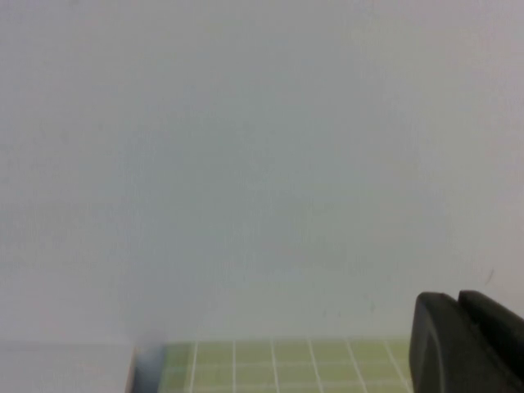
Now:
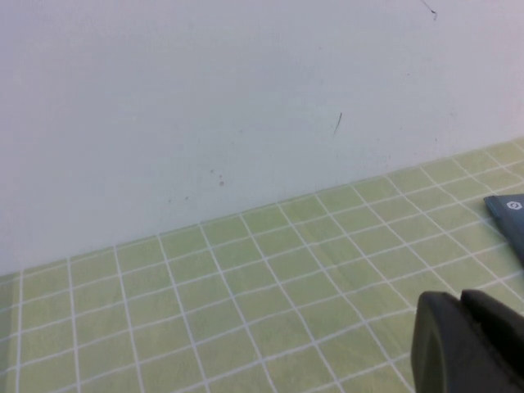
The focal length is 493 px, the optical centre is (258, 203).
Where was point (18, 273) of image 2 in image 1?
[193, 344]
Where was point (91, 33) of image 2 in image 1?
[303, 169]
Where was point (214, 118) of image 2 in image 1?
[379, 247]
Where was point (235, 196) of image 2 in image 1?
[383, 321]
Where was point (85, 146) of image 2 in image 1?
[274, 249]
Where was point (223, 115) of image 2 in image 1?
[387, 247]
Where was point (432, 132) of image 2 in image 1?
out of view
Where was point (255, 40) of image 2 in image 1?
[426, 192]
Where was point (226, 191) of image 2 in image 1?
[376, 314]
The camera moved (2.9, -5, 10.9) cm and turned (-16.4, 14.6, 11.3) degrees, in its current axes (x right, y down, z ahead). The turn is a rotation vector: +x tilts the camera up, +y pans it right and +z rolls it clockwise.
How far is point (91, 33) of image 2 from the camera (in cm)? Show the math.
In image 1: (303, 169)
Lens distortion: small
With the camera's turn undone = (303, 169) rotated by (16.4, -14.6, -11.3) degrees = (152, 23)
Parallax in x = 152 - 91 = 61 px
Pixels from centre = 152 - 258 = -106 px
Depth = (focal length * move right - pixels from centre * move ahead) / parallax = (493 * 2.9 - (-106) * 10.9) / 61 = (1429.7 - (-1155.4)) / 61 = 2585.1 / 61 = 42.4 cm
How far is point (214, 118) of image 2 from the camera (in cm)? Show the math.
In image 1: (379, 247)
Lens distortion: small
With the camera's turn undone = (379, 247) rotated by (16.4, -14.6, -11.3) degrees = (244, 93)
Parallax in x = 244 - 214 = 30 px
Pixels from centre = 244 - 258 = -14 px
Depth = (focal length * move right - pixels from centre * move ahead) / parallax = (493 * 2.9 - (-14) * 10.9) / 30 = (1429.7 - (-152.6)) / 30 = 1582.3 / 30 = 52.7 cm
